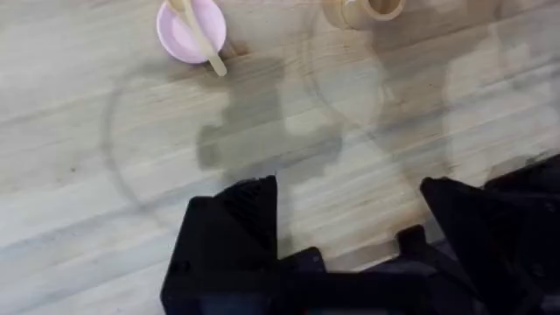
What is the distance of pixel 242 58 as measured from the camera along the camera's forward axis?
1.324 ft

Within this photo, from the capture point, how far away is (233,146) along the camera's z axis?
0.42 m

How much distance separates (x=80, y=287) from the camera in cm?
41.4

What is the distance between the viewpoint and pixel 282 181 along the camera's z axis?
446 millimetres

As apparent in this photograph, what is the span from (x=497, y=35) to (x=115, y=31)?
0.53 m

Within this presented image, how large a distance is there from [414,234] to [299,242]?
184 mm

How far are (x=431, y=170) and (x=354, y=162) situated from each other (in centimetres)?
13.1

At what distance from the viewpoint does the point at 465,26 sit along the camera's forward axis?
1.516 feet

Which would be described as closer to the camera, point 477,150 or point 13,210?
point 13,210

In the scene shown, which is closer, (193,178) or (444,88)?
(193,178)

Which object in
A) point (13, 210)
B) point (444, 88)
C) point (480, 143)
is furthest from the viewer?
point (480, 143)

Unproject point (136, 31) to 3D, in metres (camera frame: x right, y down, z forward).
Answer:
(-0.164, -0.151, 0.372)

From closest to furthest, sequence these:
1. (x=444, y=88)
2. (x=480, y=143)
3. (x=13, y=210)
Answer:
(x=13, y=210) → (x=444, y=88) → (x=480, y=143)

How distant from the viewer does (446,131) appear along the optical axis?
48.9 centimetres

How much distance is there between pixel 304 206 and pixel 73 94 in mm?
323

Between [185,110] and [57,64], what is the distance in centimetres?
14.8

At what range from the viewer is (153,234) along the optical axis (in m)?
0.42

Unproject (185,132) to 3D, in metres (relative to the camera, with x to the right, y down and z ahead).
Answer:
(-0.118, -0.036, 0.406)

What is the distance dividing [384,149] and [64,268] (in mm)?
462

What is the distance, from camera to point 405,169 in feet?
1.59

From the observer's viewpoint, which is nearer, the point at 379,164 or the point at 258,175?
the point at 258,175

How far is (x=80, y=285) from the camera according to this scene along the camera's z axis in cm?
41.3

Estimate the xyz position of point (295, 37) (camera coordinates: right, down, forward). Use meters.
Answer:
(0.023, -0.160, 0.413)
